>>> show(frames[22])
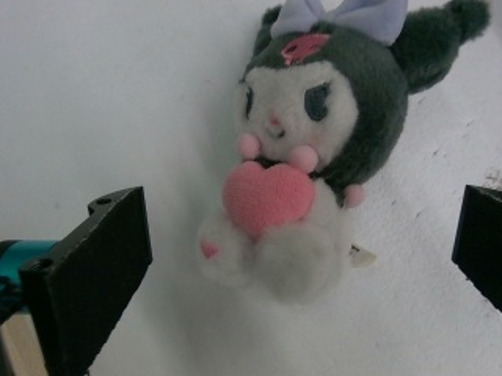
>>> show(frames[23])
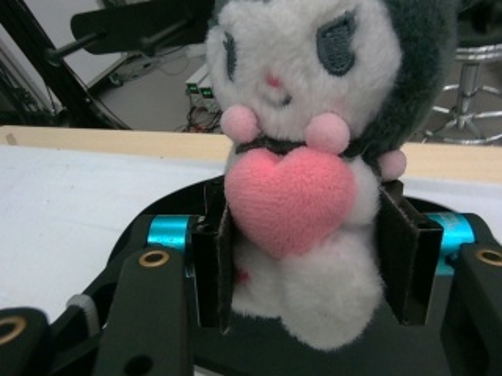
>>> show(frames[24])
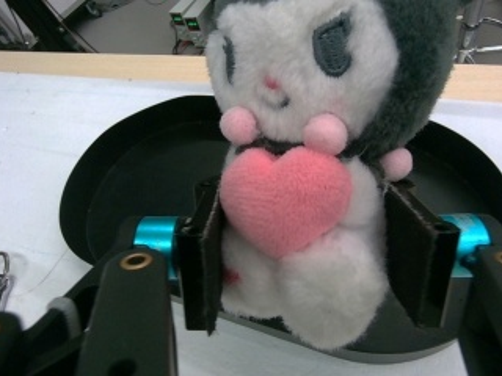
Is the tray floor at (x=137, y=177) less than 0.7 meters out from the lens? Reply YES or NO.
YES
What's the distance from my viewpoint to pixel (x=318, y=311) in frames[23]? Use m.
0.082 meters
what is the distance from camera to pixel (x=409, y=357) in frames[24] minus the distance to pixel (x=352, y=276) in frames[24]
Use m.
0.075 meters
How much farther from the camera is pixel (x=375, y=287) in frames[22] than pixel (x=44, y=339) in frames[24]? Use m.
0.094 meters
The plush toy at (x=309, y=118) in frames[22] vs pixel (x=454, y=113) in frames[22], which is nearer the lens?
the plush toy at (x=309, y=118) in frames[22]
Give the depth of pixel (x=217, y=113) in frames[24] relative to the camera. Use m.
0.290 meters
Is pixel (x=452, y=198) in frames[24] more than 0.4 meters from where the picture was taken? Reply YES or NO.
NO
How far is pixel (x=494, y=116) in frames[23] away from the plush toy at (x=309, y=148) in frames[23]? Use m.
1.320 meters
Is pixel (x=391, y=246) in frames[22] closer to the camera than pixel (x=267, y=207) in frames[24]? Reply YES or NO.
NO
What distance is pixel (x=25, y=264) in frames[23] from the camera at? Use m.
0.358 meters
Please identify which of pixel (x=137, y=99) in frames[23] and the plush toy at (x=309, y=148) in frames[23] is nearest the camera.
the plush toy at (x=309, y=148) in frames[23]
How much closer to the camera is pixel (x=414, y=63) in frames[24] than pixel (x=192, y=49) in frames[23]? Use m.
2.420 meters
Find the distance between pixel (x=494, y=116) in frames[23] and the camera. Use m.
1.101 meters
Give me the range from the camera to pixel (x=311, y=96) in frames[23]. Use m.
0.076 meters
